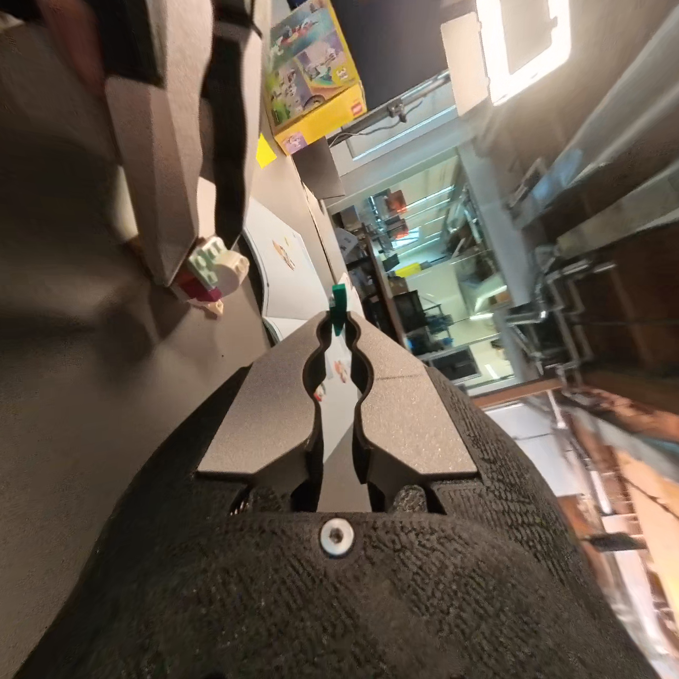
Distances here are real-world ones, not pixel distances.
Length of the straight line joining point (608, 261) and point (168, 158)?
Answer:
446 cm
What distance separates point (168, 158) from the camera?
Answer:
9 cm
Need the farther of point (88, 143) and point (398, 57) from the camera.
Answer:
point (398, 57)
Give me the range from the camera to point (112, 346).
Answer:
10 cm
Which is farther out, point (608, 261) or point (420, 378)?
Answer:
point (608, 261)
I want to know how far point (182, 433) is from the camera.
Answer:
7 cm
Q: distance between point (182, 433) and point (112, 346)?
Answer:
6 cm
